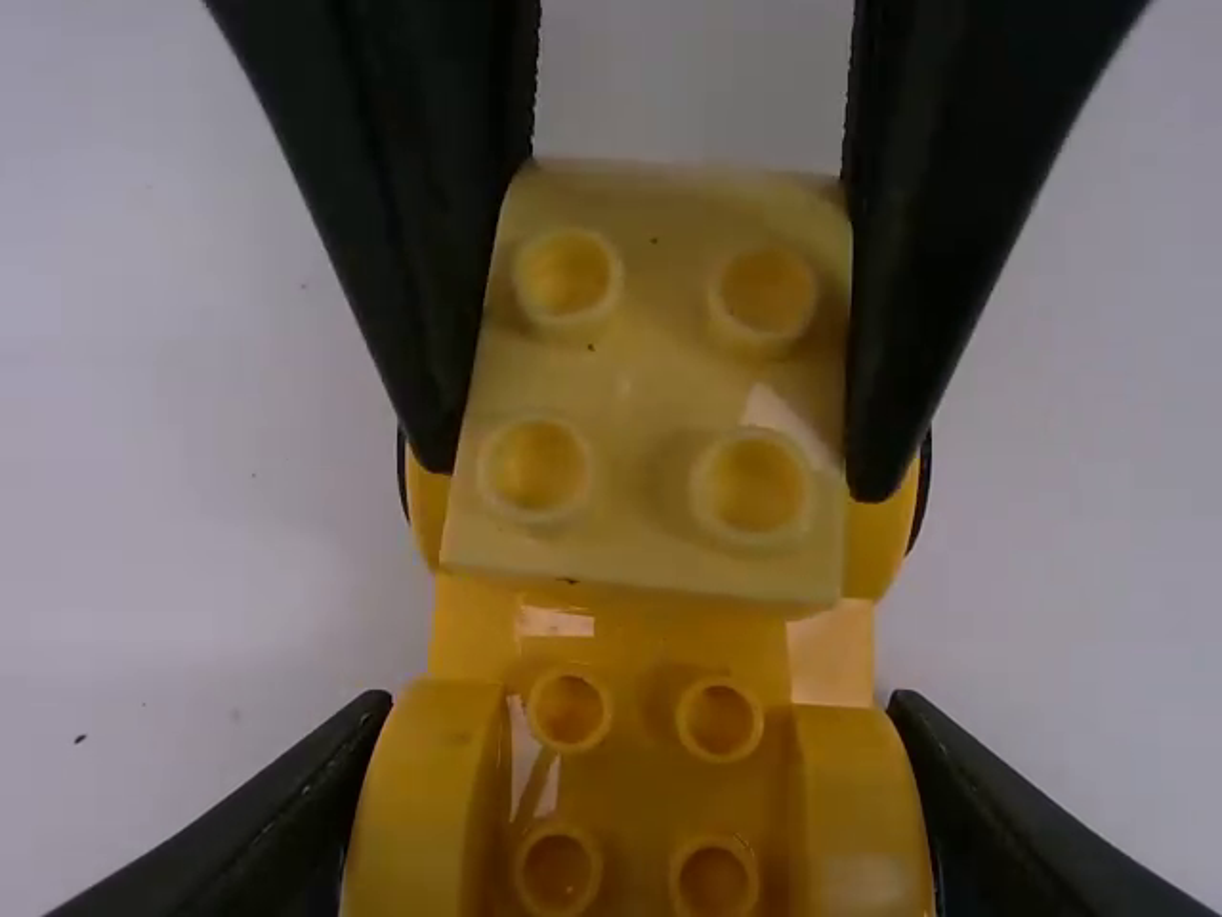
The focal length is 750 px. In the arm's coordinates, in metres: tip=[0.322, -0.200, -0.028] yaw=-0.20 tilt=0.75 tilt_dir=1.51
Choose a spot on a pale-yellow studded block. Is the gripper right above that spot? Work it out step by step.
Pale-yellow studded block: pixel (652, 440)
Where the gripper would land: (631, 736)
Error right in the image ≈ 0.008 m
Error up in the image ≈ 0.027 m
Image right, in the arm's axes = (cos(yaw), sin(yaw)) = (cos(-0.20), sin(-0.20)) = (0.980, -0.199)
Image up, in the arm's axes = (-sin(yaw), cos(yaw)) = (0.199, 0.980)
Move = error right × image right + error up × image up = 0.008 × (0.980, -0.199) + 0.027 × (0.199, 0.980) = (0.013, 0.025) m
Goal = tip + move = (0.322, -0.200) + (0.013, 0.025) = (0.335, -0.175) m
Distance to move = √(0.013² + 0.025²) = 0.028 m
Lined up (within 0.02 m)? 0.028 ≥ 0.02, so no
